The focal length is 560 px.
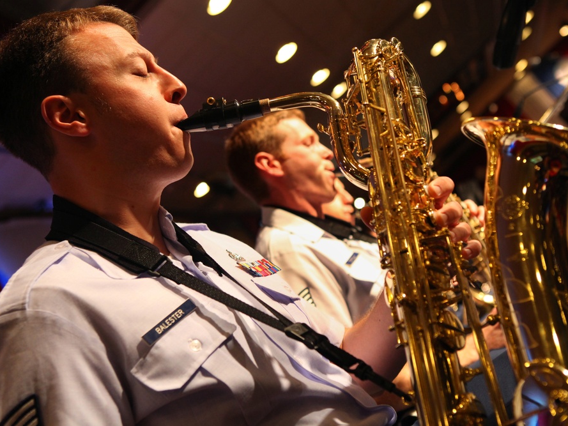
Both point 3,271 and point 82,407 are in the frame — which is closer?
point 82,407

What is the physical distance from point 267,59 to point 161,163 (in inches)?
96.4

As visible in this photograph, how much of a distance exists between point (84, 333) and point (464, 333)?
0.93 metres

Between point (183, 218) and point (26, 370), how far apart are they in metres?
3.62

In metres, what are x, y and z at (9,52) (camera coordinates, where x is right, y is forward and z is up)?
(-0.86, 1.75, 0.50)

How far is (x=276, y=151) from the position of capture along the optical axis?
11.0 feet

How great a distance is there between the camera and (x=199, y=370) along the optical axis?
1.33 metres

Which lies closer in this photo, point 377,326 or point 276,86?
point 377,326

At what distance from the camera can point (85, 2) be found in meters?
2.59

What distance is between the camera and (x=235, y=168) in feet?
11.5

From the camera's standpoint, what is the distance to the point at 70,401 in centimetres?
119

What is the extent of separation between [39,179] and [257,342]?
2.25 m

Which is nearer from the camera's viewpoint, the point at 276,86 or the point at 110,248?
the point at 110,248

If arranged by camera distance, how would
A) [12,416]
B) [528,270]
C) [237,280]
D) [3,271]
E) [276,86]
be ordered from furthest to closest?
[276,86], [3,271], [237,280], [528,270], [12,416]

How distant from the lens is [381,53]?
1852 millimetres

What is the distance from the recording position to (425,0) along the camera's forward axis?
16.2 feet

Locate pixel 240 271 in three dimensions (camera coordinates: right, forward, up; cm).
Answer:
(-14, 178, -19)

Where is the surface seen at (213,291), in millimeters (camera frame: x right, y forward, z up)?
(-189, 1498, -211)

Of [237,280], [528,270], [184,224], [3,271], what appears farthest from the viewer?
[3,271]

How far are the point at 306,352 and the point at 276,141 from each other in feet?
6.46

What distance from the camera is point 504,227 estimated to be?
1.49 meters

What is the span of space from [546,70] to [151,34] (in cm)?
688

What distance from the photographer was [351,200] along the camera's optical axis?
3736mm
